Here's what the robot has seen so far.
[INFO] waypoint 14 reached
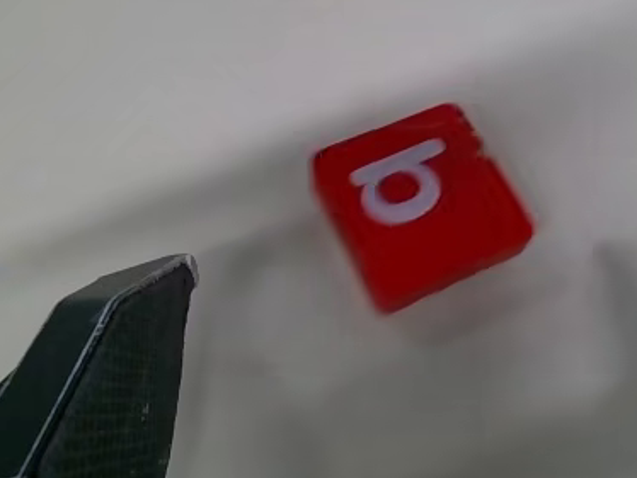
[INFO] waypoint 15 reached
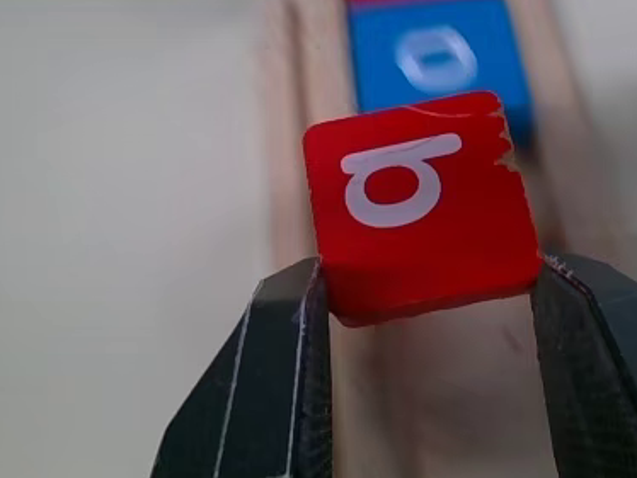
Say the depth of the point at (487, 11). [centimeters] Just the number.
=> 13.1
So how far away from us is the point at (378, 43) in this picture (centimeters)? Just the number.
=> 13.2
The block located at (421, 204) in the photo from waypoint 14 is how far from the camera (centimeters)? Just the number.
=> 11.7
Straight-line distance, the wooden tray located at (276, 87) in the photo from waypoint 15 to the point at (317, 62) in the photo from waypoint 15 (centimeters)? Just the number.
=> 1.0
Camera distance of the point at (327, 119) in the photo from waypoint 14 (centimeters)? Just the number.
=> 13.6
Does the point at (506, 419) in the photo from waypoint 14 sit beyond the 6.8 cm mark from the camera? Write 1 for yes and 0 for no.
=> 1
